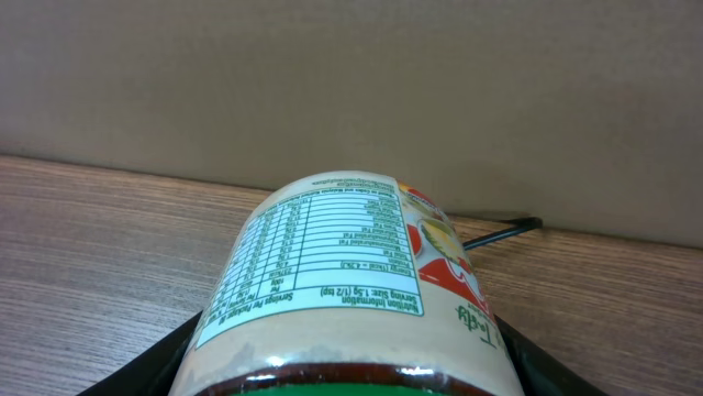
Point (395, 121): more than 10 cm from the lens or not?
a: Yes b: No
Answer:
a
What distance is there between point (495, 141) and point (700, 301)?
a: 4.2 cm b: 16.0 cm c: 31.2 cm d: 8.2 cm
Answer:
b
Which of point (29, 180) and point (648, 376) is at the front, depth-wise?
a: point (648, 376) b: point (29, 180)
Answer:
a
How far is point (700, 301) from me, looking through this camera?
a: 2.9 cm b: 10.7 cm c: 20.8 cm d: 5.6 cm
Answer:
c
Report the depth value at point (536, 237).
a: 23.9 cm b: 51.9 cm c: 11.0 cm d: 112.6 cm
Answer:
a
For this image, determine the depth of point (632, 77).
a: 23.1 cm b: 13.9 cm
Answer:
b
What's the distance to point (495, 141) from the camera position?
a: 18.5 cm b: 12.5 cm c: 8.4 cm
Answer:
a
